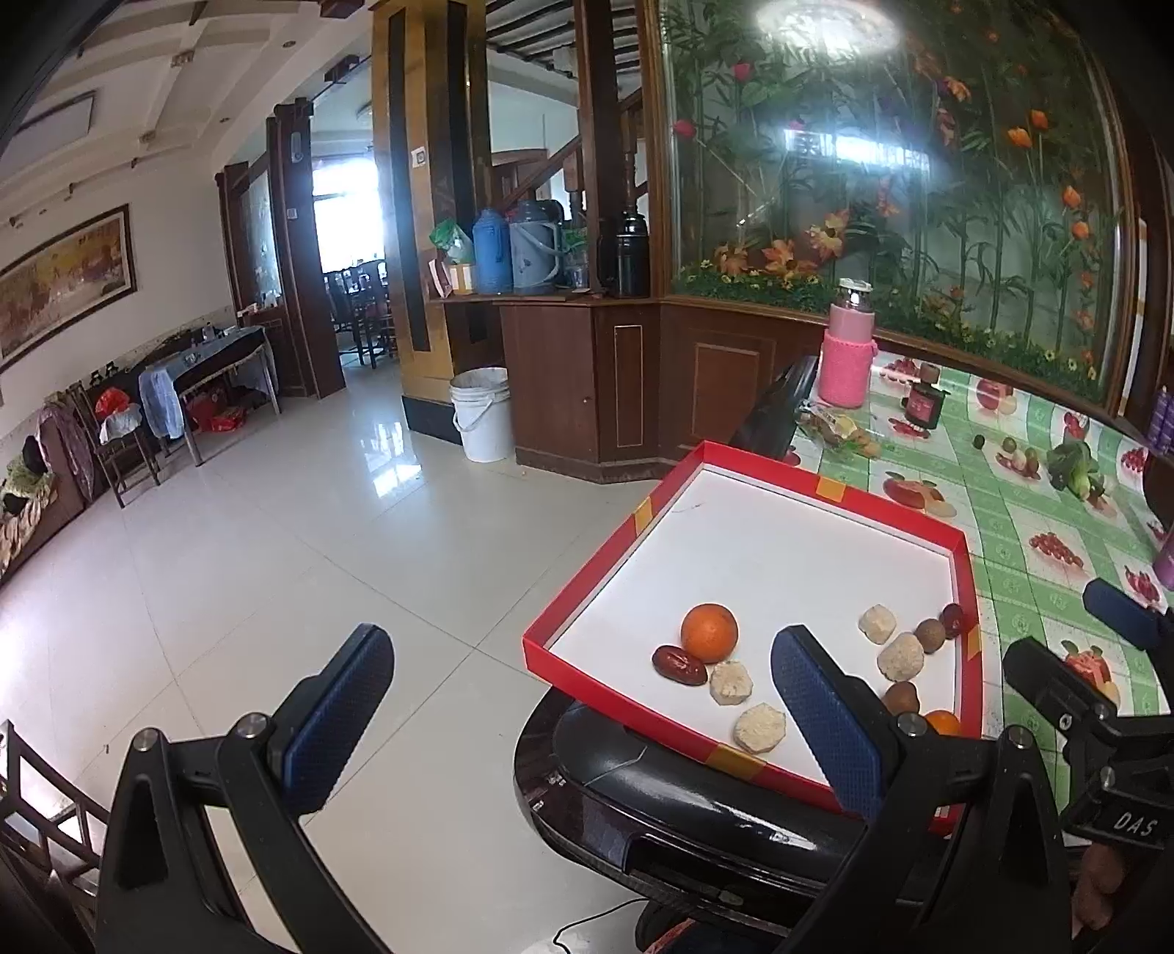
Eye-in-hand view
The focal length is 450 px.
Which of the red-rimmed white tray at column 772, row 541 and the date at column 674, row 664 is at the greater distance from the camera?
The red-rimmed white tray.
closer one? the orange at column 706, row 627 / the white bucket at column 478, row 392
The orange.
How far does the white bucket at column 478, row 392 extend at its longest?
435 millimeters.
